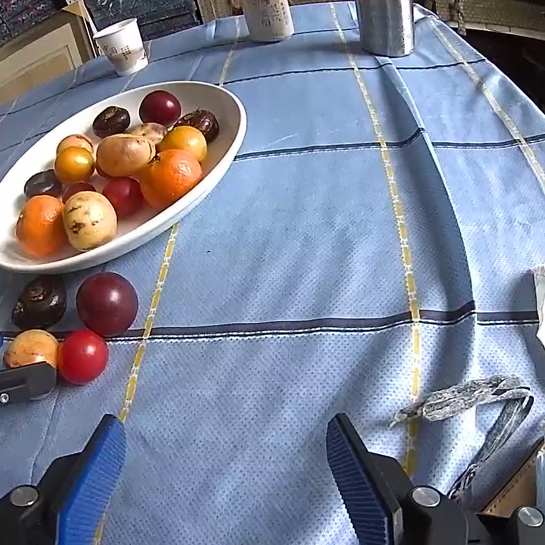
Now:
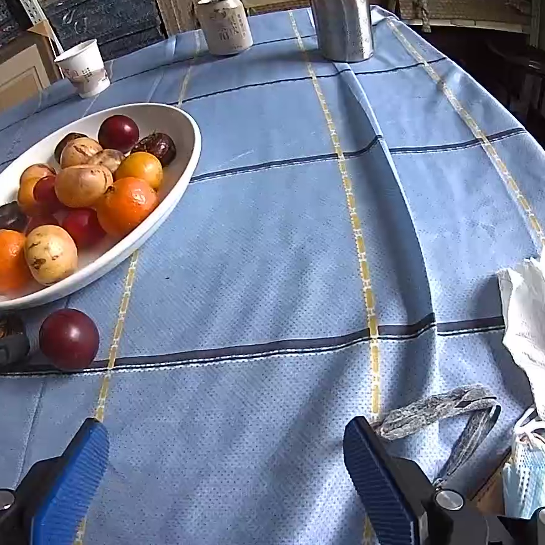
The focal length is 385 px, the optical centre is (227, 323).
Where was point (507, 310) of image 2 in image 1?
[541, 305]
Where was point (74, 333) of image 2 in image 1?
[114, 296]
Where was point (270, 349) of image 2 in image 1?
[312, 326]
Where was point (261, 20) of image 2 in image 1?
[302, 10]
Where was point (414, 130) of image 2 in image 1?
[455, 126]
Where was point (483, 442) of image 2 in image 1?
[516, 431]
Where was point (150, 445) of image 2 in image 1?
[184, 417]
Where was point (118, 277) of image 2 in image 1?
[157, 247]
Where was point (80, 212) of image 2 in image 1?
[121, 181]
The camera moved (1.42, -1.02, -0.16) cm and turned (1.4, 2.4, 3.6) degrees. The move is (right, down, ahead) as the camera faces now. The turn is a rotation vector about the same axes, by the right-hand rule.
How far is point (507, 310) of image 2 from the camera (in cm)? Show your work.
In image 1: (541, 305)
Lens distortion: too large to triangulate
Depth ≈ 17.4 cm
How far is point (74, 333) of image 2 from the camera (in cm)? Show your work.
In image 1: (114, 296)
Lens distortion: too large to triangulate
Depth ≈ 21.7 cm
